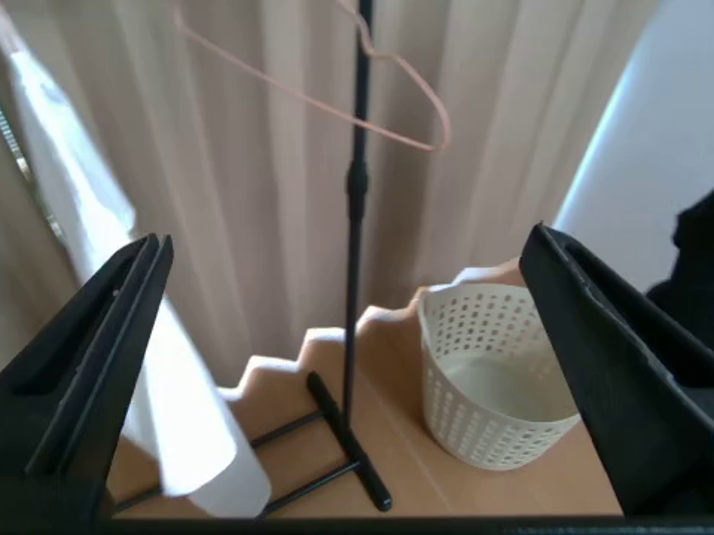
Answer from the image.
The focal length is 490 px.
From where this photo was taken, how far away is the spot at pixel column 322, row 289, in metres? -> 1.302 metres.
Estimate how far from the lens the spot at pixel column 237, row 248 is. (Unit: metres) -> 1.047 metres.
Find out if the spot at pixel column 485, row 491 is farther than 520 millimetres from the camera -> Yep.
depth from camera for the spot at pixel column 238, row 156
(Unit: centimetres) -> 89.6 centimetres.
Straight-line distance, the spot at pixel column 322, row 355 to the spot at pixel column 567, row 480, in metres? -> 0.717 metres.
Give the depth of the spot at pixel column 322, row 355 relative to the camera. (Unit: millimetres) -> 1483 millimetres.
